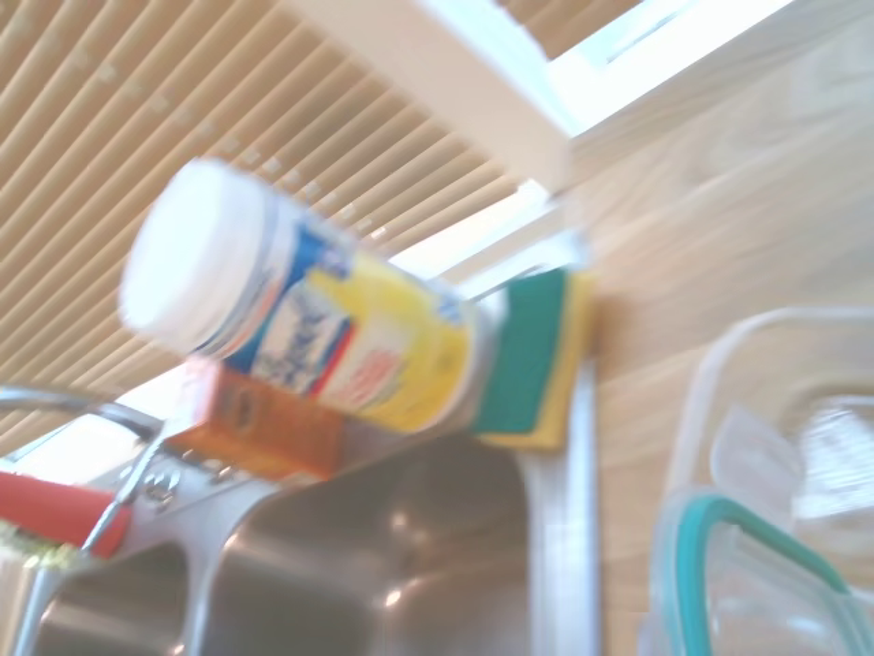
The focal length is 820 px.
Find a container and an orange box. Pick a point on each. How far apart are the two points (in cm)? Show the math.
Container: at (241, 280), depth ≈ 44.8 cm
Orange box: at (235, 420), depth ≈ 58.4 cm
Difference across the image ≈ 9.8 cm
Depth difference = 58.4 − 44.8 = 13.6 cm
Distance = √(difference across the image² + depth difference²) = √(9.8² + 13.6²) = 16.8 cm
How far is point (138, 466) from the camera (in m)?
0.62
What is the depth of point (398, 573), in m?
0.78
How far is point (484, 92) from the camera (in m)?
0.62
